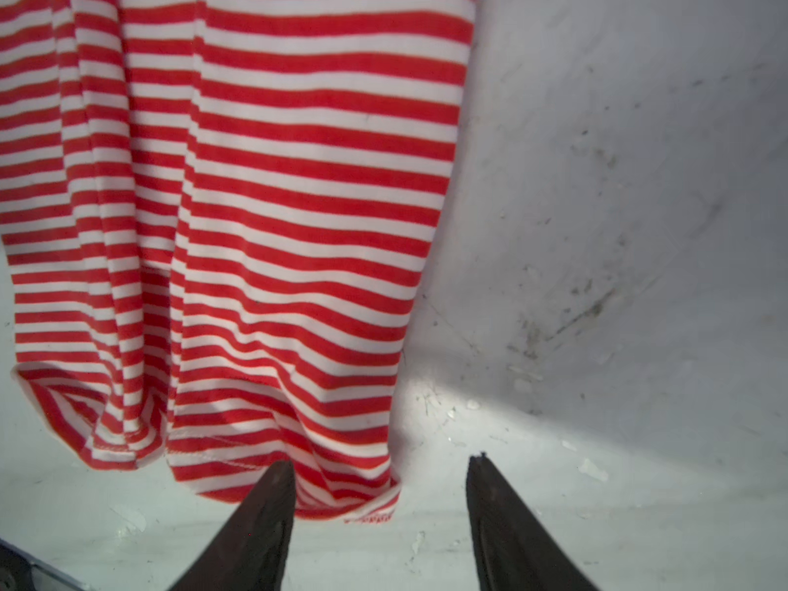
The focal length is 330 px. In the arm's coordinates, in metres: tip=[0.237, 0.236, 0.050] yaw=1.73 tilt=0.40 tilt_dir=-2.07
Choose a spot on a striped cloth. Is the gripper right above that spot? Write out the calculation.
Striped cloth: pixel (220, 148)
Where the gripper would land: (408, 409)
Error right in the image ≈ -0.062 m
Error up in the image ≈ 0.088 m
Image right, in the arm's axes = (cos(yaw), sin(yaw)) = (cos(1.73), sin(1.73)) = (-0.159, 0.987)
Image up, in the arm's axes = (-sin(yaw), cos(yaw)) = (-0.987, -0.159)
Move = error right × image right + error up × image up = -0.062 × (-0.159, 0.987) + 0.088 × (-0.987, -0.159) = (-0.077, -0.075) m
Goal = tip + move = (0.237, 0.236) + (-0.077, -0.075) = (0.160, 0.161) m
Distance to move = √((-0.077)² + (-0.075)²) = 0.107 m
Lined up (within 0.02 m)? 0.107 ≥ 0.02, so no
